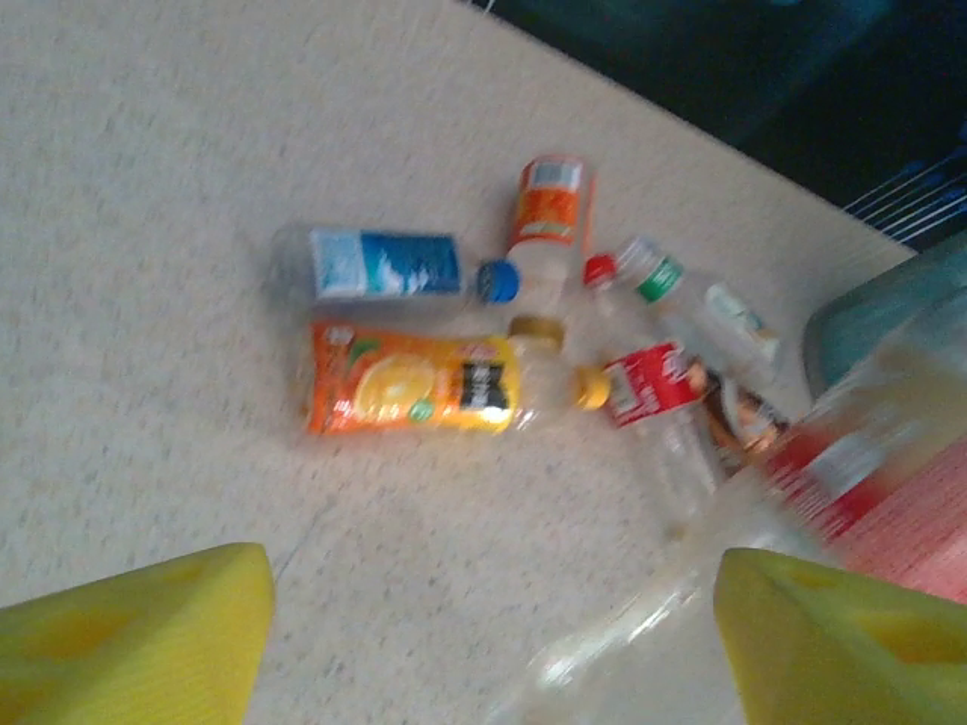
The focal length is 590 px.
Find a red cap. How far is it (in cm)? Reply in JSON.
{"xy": [602, 268], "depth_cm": 44.9}
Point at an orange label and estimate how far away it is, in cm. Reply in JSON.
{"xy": [381, 378], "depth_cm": 32.0}
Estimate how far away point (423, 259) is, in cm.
36.2
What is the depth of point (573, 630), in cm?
38.2
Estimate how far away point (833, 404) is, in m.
0.14
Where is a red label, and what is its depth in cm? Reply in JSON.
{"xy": [650, 381], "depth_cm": 41.1}
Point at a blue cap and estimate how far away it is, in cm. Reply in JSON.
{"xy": [499, 278], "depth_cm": 40.3}
